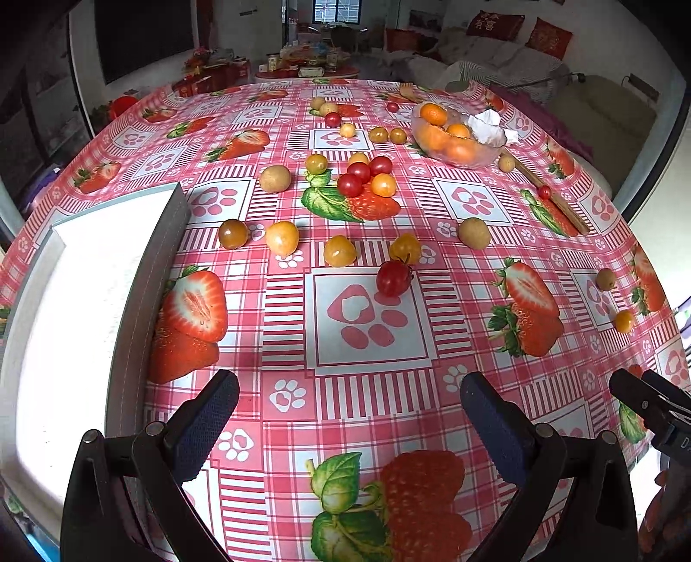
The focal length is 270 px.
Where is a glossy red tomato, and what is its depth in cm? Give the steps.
Position in the image: (394, 276)
Edge pixels: (394, 260), (394, 296)
Span in pixels = 296 - 260 = 36 px
True span ≈ 2.2 cm
Distance from the camera = focal length · true span / span in pixels = 270 · 2.2 / 36 = 16.5 cm
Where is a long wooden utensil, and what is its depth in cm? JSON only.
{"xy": [531, 176], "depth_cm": 28.3}
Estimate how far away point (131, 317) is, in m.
0.118
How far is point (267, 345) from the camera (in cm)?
14.7
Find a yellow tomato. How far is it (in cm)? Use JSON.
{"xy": [406, 248], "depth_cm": 17.1}
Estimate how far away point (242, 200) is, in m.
0.216
